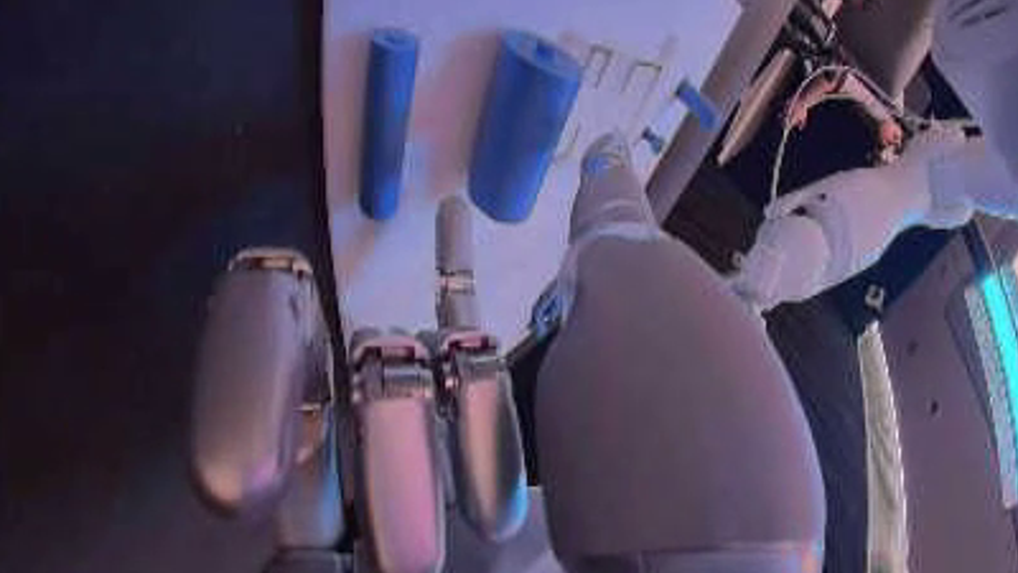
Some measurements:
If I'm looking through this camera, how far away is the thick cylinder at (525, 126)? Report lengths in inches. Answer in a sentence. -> The thick cylinder at (525, 126) has a depth from the camera of 4.9 in.
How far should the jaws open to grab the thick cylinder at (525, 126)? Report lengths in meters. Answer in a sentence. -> To fit around the thick cylinder at (525, 126), the fingers should spread 0.033 m.
